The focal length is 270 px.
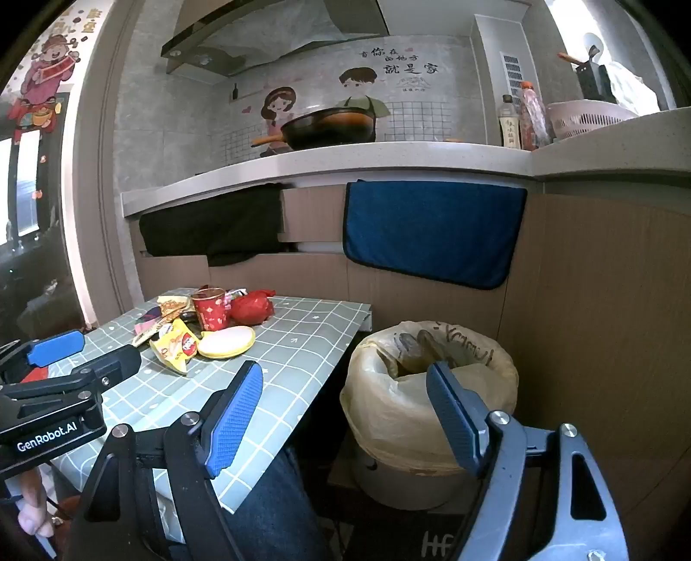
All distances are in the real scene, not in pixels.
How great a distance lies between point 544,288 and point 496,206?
18.6 cm

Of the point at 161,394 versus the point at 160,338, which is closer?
the point at 161,394

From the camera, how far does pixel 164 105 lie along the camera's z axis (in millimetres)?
814

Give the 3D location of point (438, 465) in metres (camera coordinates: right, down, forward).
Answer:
(0.112, 0.207, 0.252)

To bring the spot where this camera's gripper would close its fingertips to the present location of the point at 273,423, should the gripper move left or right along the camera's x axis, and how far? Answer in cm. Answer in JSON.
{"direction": "left", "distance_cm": 8.5}

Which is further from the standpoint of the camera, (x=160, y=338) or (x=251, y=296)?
(x=251, y=296)

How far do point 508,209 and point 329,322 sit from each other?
1.415ft

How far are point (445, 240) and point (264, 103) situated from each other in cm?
115.4

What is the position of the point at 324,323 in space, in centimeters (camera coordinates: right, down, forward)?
(-3.8, 6.2, 51.5)

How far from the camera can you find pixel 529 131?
496 mm

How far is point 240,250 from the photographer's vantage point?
66.5 cm

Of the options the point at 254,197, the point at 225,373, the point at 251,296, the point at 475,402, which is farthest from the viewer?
the point at 254,197

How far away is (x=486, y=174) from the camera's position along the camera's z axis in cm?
44.3

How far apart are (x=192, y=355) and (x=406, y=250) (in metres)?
0.456

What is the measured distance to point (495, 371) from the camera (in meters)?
0.320

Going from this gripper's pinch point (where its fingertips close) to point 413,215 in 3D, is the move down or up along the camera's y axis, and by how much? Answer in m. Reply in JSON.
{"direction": "up", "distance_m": 0.190}

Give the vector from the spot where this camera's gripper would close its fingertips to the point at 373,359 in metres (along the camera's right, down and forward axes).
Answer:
(0.039, 0.056, 0.224)

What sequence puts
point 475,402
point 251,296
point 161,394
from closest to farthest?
point 475,402 → point 161,394 → point 251,296

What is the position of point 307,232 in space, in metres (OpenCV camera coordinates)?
(-0.084, -0.137, 0.601)

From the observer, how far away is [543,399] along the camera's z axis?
33.7 cm

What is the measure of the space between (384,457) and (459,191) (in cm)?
47.8

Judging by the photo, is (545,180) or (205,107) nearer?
(545,180)

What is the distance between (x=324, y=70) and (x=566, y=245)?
119.6 cm

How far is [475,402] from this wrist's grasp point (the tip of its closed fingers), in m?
0.067

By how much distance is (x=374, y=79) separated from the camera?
863 mm

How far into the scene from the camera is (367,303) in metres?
0.614

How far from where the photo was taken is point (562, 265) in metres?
0.325
